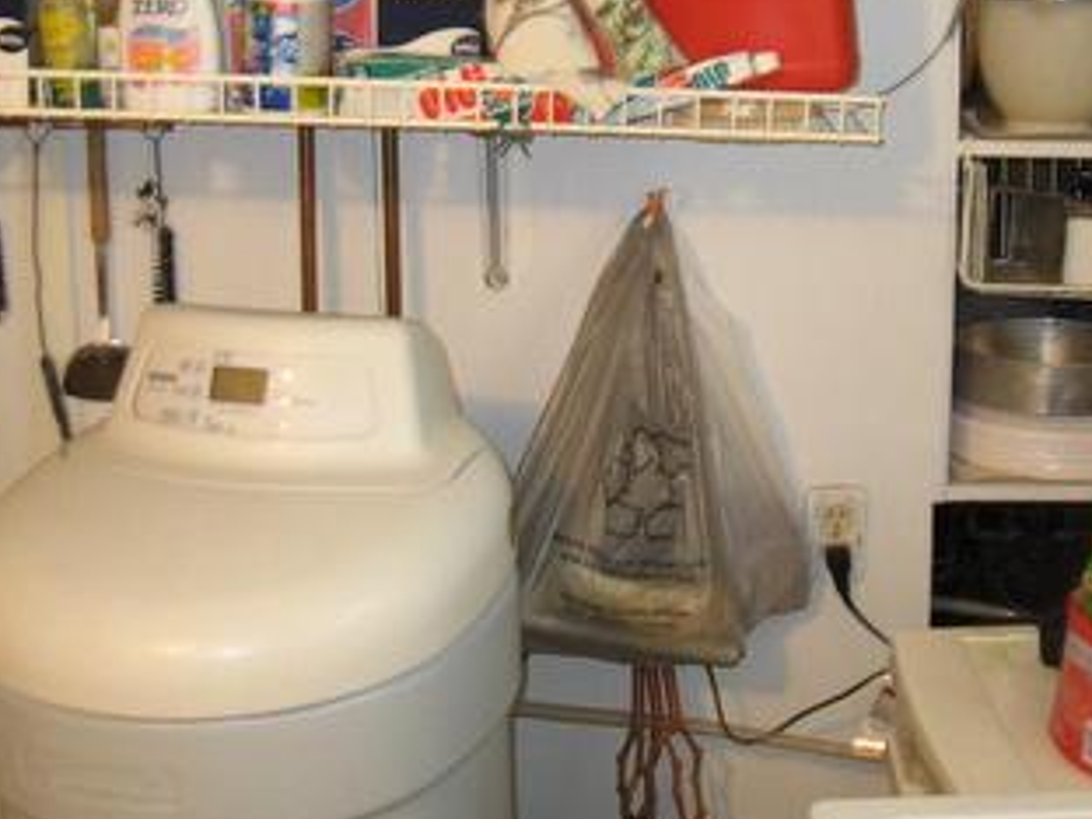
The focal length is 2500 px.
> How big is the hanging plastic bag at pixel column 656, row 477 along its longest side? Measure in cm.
42.9cm
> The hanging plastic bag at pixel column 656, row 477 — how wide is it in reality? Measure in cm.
24.7cm
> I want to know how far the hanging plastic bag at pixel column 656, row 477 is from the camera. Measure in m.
2.338m
